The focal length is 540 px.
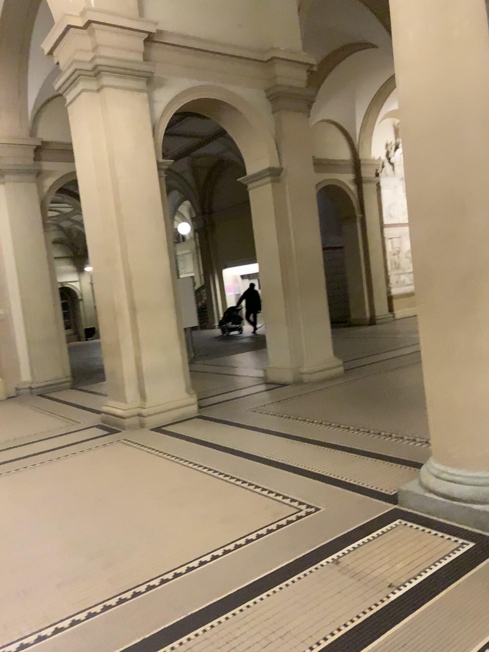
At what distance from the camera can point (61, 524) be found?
145 inches

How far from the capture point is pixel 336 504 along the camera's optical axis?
3.49m

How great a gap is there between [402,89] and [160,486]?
3233mm

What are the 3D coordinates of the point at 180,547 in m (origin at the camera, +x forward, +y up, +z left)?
(3.17, -1.33, 0.36)

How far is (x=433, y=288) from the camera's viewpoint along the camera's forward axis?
10.1 ft

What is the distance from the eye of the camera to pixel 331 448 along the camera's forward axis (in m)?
4.63

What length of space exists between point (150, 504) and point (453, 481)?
6.75 ft

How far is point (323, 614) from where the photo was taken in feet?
7.70

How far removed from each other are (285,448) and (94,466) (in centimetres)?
173

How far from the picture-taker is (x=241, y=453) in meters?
4.76

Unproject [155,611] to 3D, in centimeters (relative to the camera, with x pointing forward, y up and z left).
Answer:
(255, -138, 41)

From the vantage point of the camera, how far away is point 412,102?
10.0 ft

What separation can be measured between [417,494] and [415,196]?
1777mm

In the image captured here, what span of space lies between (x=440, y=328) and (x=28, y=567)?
2736 mm

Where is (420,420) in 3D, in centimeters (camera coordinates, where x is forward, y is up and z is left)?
(493, -92, -161)

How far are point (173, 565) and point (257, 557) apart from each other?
0.46 m

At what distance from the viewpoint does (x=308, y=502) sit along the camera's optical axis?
358 centimetres

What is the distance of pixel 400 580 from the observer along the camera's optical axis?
2525 millimetres
